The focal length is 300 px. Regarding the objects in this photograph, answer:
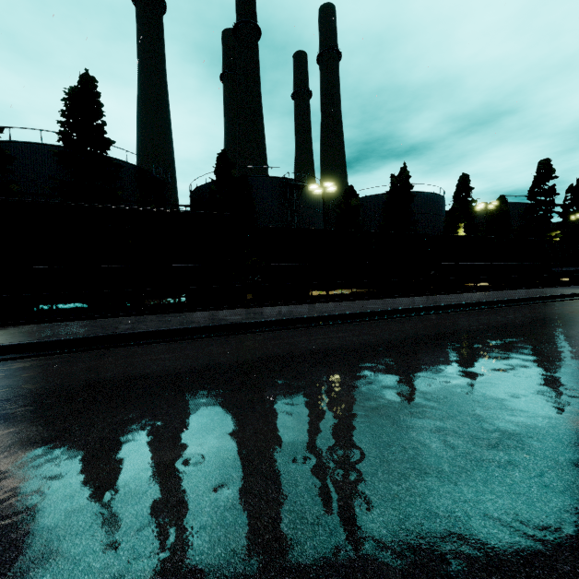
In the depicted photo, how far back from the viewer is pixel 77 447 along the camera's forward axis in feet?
8.09

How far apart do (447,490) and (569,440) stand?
4.30ft

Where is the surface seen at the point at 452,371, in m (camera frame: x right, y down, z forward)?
(2.27, 1.15, 4.13)

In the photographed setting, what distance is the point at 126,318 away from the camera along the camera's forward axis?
11.2 meters

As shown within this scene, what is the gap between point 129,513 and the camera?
1717 millimetres

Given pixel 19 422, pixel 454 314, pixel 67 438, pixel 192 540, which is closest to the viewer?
pixel 192 540

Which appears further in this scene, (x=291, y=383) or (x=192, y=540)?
(x=291, y=383)

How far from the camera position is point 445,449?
88.2 inches

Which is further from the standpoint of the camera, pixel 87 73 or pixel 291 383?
pixel 87 73

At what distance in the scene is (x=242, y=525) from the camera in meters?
1.60

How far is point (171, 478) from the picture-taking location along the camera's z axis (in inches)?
79.6

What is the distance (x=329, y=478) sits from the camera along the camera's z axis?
6.43 feet

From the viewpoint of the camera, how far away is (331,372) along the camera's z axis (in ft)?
14.1

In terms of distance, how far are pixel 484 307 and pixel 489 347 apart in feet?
25.8

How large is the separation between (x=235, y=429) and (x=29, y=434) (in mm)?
1930

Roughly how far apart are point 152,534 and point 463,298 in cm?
1685

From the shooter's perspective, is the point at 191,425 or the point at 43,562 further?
the point at 191,425

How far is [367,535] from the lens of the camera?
1508mm

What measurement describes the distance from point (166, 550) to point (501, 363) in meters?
4.76

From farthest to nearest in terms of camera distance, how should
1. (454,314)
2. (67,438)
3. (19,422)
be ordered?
(454,314) → (19,422) → (67,438)

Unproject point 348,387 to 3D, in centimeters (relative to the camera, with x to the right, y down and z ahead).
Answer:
(72, 121, 364)

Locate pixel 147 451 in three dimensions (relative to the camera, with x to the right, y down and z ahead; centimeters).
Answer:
(-114, 130, 237)

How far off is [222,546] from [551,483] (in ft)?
6.52
